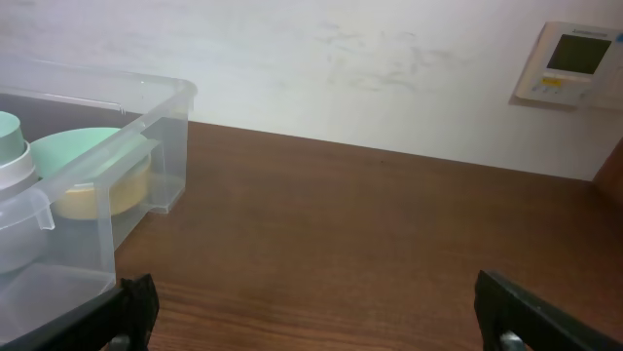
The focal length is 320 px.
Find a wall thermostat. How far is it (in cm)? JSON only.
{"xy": [569, 63], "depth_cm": 51.8}
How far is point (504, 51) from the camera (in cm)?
52.5
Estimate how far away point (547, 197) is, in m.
0.544
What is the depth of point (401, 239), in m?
0.392
